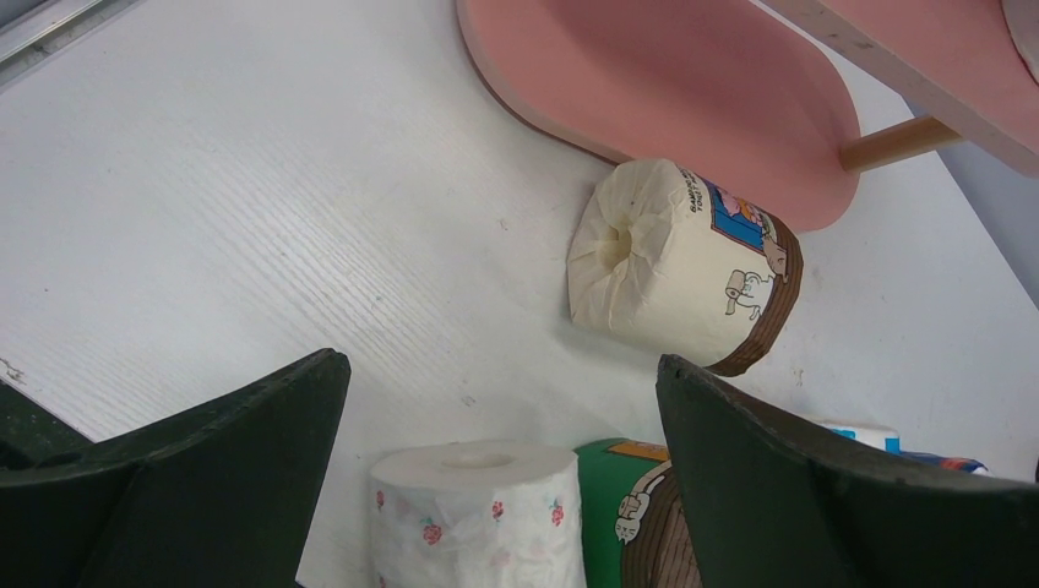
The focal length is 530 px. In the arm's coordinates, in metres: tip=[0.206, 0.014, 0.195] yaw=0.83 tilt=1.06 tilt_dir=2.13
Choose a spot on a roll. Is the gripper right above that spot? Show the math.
Roll: at (474, 501)
Spot straight below the gripper: (374, 360)
Error right in the picture ≈ 0.028 m
Error up in the picture ≈ -0.061 m
Picture right, in the arm's axes = (cos(yaw), sin(yaw)) = (cos(0.83), sin(0.83)) = (0.675, 0.738)
Picture up, in the arm's axes = (-sin(yaw), cos(yaw)) = (-0.738, 0.675)
Move = error right × picture right + error up × picture up = 0.028 × (0.675, 0.738) + (-0.061) × (-0.738, 0.675) = (0.064, -0.021) m
Target = tip + move = (0.206, 0.014) + (0.064, -0.021) = (0.270, -0.007) m
Length of the move = √(0.064² + (-0.021)²) = 0.067 m
Lined up (within 0.02 m)? 0.067 ≥ 0.02, so no
